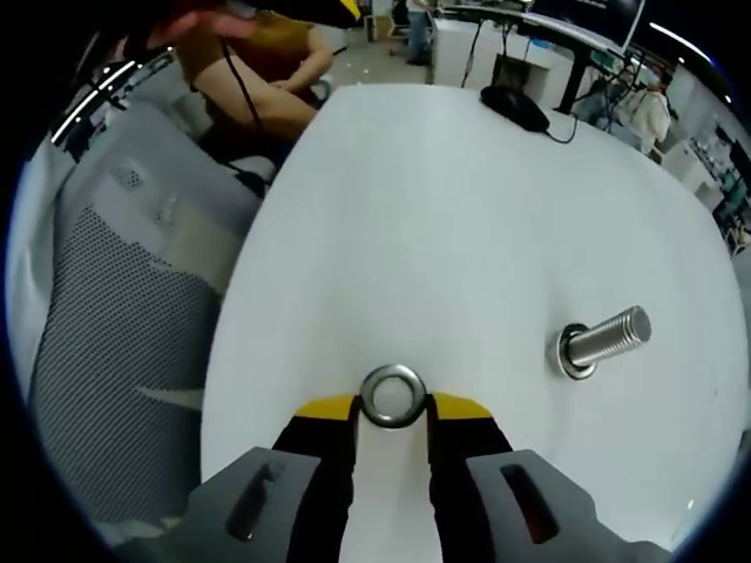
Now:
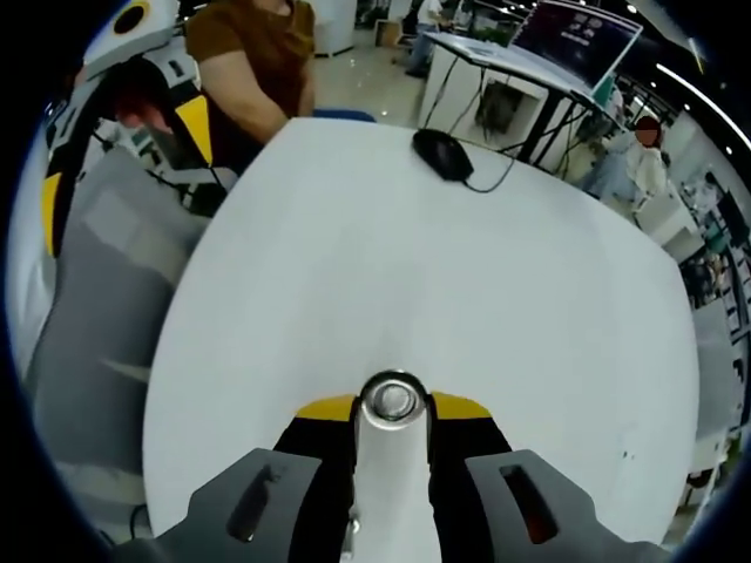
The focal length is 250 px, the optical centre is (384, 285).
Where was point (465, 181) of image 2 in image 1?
[546, 131]
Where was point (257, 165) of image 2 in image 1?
[316, 128]
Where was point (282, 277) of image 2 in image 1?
[401, 231]
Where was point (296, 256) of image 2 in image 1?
[411, 205]
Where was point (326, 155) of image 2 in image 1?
[398, 112]
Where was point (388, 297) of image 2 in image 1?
[535, 242]
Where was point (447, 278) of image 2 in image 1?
[575, 221]
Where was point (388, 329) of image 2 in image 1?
[547, 277]
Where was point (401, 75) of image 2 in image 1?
[403, 65]
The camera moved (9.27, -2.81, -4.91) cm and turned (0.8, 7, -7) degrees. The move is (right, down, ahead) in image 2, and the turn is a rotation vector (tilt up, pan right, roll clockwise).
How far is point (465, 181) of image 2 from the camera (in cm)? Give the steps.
Same point in image 1: (546, 131)
Lens distortion: too large to triangulate
Estimated depth ≈ 30.5 cm
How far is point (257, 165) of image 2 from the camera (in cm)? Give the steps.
Same point in image 1: (316, 128)
Lens distortion: too large to triangulate
Estimated depth ≈ 29.4 cm
